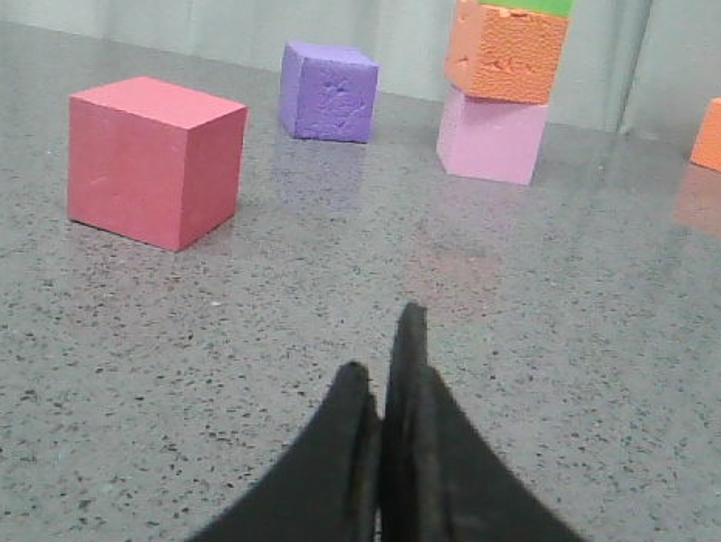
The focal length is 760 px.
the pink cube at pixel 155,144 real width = 0.080 m
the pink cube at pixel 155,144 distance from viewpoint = 0.340 m
